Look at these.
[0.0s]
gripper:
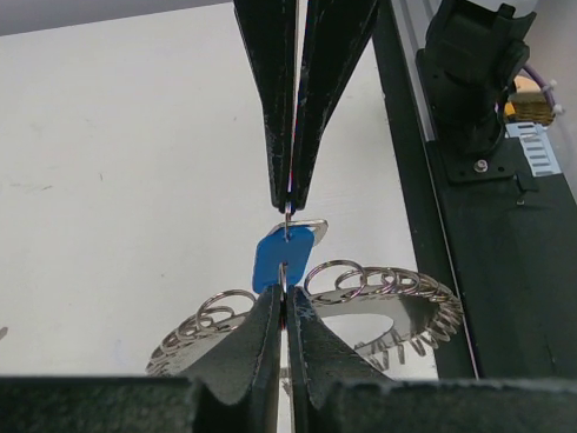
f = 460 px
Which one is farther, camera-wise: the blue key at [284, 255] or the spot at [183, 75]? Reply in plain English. The spot at [183, 75].
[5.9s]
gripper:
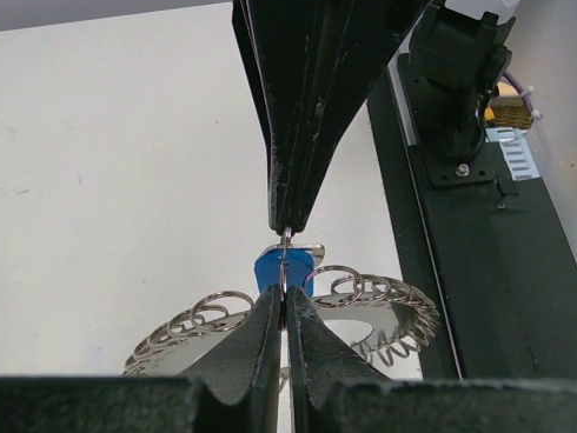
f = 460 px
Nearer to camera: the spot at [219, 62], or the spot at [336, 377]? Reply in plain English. Pretty sure it's the spot at [336, 377].
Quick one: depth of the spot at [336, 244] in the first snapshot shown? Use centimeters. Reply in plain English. 47.5cm from the camera.
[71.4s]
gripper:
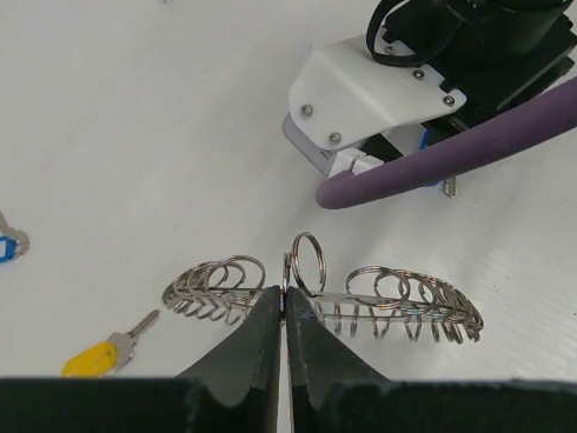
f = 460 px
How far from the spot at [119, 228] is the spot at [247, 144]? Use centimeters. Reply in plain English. roughly 12.4cm
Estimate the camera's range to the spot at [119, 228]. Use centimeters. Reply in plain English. 37.4cm, roughly.
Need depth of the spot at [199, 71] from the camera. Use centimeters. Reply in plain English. Estimated at 40.4cm.
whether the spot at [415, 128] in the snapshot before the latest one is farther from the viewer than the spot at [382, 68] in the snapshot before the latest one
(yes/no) yes
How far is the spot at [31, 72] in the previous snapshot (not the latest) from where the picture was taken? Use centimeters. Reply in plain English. 63.6cm or so.
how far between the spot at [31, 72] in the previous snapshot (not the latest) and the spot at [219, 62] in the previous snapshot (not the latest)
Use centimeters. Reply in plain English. The distance is about 26.1cm.
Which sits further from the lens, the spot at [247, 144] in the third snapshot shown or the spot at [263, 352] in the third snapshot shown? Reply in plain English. The more distant is the spot at [247, 144] in the third snapshot shown.
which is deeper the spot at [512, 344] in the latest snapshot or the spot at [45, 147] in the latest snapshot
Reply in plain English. That would be the spot at [45, 147] in the latest snapshot.
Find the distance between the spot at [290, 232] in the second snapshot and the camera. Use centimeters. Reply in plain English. Maybe 15.9cm.
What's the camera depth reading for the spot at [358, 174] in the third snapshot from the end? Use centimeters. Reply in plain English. About 51.5cm.
